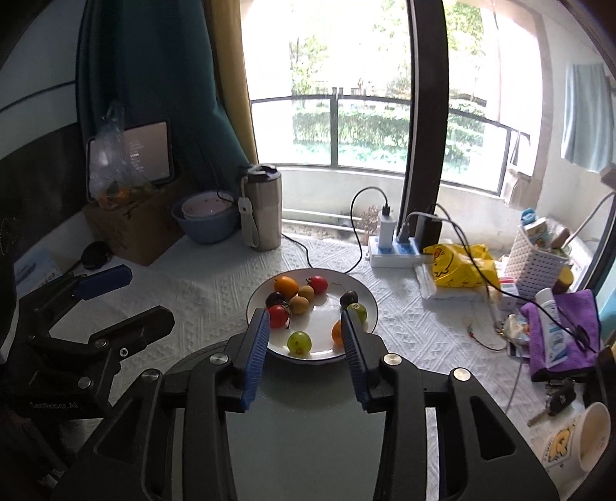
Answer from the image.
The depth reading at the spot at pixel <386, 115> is 152.4 cm.
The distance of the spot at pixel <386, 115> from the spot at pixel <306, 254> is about 161.5 cm.
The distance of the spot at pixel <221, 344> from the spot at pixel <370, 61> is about 187.5 cm.
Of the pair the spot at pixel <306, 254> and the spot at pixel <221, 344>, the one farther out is the spot at pixel <306, 254>.
